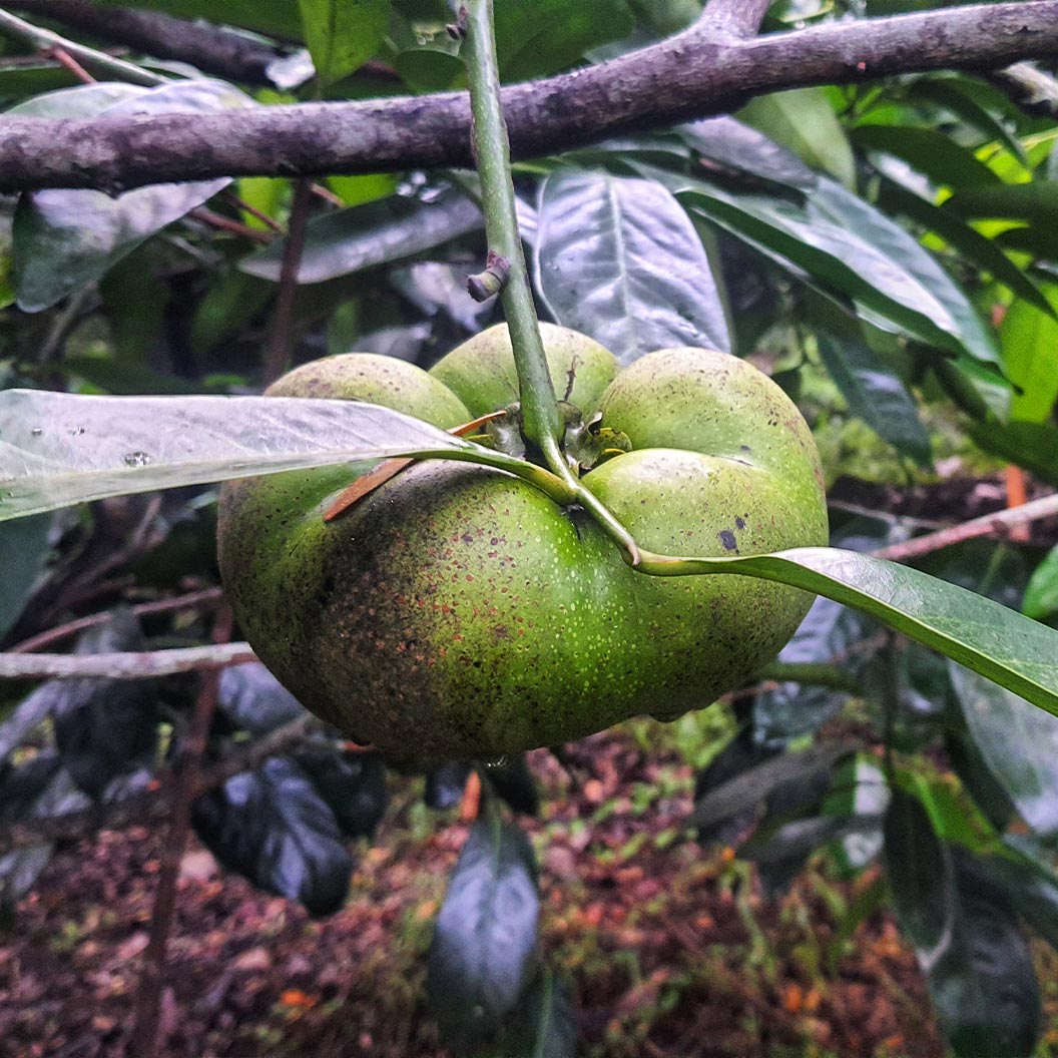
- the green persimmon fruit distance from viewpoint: 7.5 inches
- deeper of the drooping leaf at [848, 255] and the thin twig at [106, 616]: the thin twig
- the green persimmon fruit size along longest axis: 3.9 inches
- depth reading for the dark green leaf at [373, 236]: 12.5 inches
